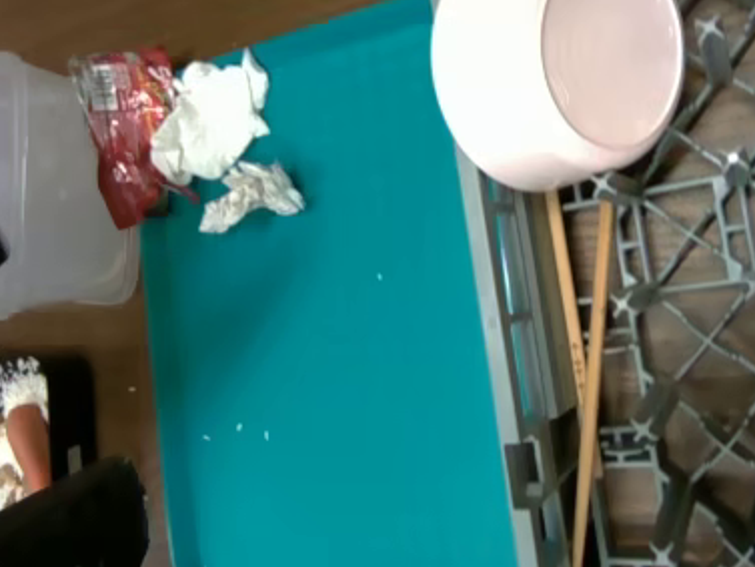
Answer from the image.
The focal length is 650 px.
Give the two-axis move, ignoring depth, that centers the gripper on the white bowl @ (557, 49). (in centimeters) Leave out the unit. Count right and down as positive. +4.0, -3.9
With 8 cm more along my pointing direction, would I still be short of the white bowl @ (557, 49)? yes
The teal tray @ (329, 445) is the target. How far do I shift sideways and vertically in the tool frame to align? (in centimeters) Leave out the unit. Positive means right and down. -8.5, +23.4
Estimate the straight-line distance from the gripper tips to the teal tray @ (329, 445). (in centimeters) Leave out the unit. 37.4
